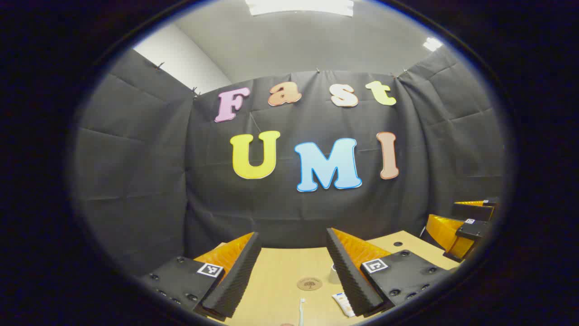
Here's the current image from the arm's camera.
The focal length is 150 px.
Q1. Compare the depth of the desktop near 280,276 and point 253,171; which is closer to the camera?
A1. The desktop near 280,276

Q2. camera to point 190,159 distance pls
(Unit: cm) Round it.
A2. 70 cm

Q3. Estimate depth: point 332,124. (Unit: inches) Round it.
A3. 26 in

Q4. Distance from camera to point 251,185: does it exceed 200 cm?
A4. No

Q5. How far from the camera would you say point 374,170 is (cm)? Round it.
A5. 62 cm

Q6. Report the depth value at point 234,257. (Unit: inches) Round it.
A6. 3 in

